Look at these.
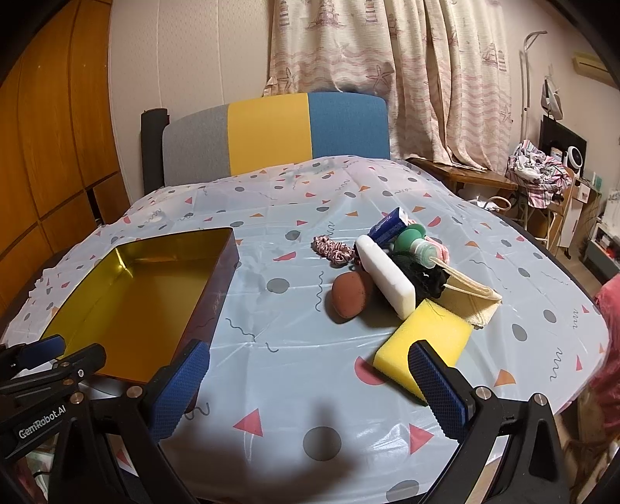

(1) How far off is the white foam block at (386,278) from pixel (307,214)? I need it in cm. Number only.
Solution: 32.8
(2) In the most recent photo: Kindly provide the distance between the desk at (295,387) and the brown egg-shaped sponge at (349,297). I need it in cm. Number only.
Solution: 11.2
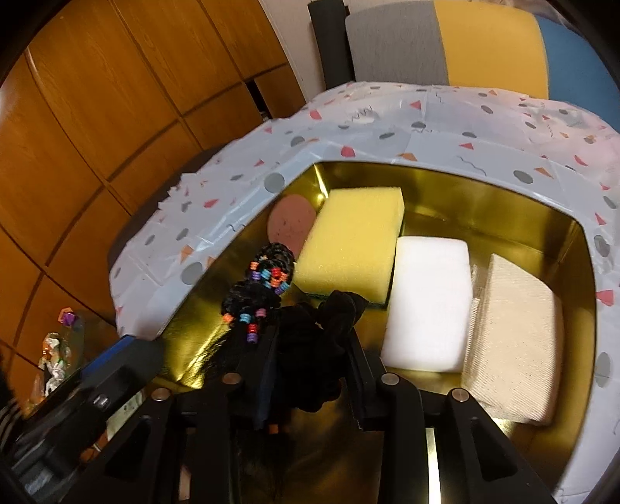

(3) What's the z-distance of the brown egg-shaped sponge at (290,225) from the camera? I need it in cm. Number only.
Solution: 19.3
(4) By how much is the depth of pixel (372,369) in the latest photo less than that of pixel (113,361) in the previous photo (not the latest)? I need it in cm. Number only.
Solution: 12.6
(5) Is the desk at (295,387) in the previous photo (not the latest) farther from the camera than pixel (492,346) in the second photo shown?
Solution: yes
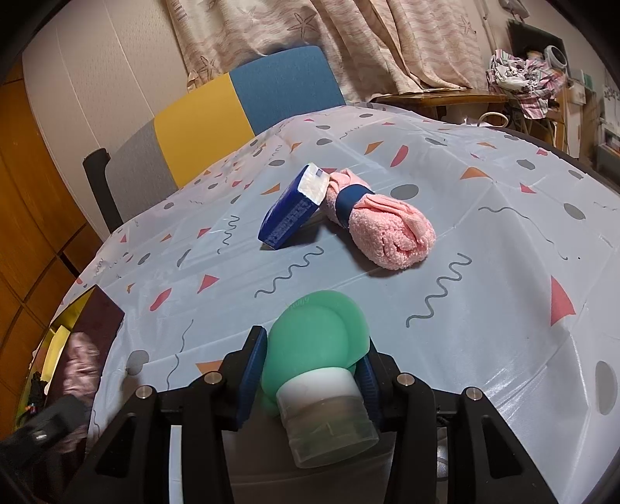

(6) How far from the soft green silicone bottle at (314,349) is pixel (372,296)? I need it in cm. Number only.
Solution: 6.8
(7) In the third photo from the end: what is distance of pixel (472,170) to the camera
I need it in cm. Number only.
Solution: 91.9
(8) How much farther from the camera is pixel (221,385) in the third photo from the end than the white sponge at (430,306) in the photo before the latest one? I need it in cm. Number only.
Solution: 6.5
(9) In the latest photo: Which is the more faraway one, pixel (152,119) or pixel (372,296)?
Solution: pixel (152,119)
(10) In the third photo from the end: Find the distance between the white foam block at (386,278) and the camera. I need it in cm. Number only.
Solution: 22.7
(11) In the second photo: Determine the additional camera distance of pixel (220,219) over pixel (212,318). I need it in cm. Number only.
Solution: 12.8
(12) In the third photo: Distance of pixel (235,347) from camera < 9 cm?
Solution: no
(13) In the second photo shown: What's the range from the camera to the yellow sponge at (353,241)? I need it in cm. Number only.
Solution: 17.1
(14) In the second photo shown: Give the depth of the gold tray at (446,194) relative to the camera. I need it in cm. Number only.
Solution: 17.4
